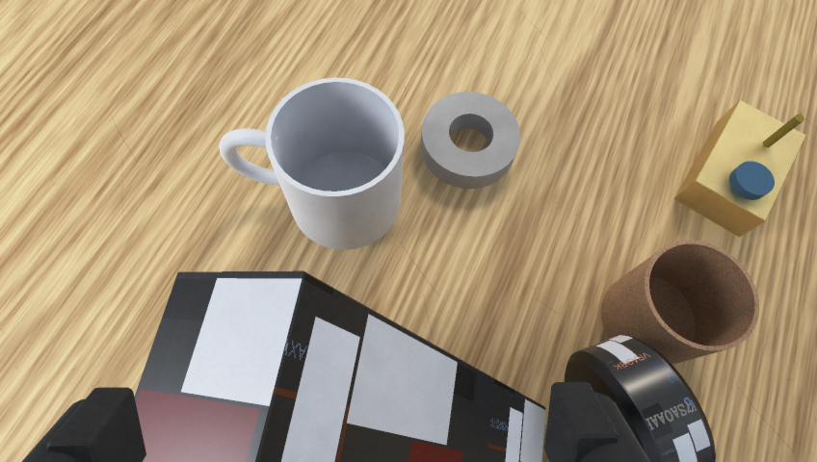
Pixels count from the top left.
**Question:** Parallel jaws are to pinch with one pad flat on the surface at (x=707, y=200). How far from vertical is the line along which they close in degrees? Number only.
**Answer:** 90

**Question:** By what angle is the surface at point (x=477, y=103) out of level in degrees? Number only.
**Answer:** 0

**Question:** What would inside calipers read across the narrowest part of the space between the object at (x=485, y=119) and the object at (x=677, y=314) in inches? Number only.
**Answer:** 4.2

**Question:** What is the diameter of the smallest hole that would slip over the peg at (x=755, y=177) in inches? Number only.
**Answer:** 1.0

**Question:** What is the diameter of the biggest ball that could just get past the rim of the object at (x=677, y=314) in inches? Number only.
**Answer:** 2.3

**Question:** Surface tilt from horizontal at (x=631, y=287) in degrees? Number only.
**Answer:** 90

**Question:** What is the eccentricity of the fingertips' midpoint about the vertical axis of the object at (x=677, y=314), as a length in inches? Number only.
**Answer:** 7.6

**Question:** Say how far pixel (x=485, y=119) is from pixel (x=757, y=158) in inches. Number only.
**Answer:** 7.5

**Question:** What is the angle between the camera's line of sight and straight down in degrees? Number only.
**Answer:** 22

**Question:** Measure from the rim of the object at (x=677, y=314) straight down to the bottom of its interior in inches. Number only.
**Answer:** 2.4

